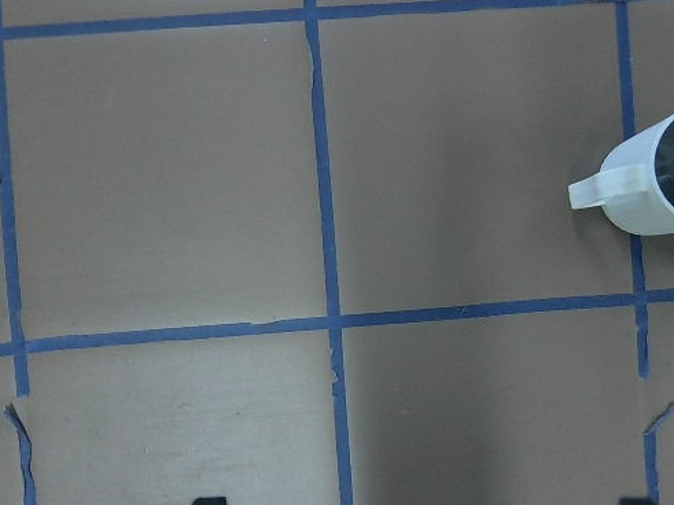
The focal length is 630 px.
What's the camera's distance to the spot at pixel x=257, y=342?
49.0 cm

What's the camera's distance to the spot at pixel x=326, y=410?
48.6 cm

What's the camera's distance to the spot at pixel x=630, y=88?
49.3 cm

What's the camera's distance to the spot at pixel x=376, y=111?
49.5 cm

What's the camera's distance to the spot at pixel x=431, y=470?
48.3 cm

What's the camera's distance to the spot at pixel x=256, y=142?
49.6 cm

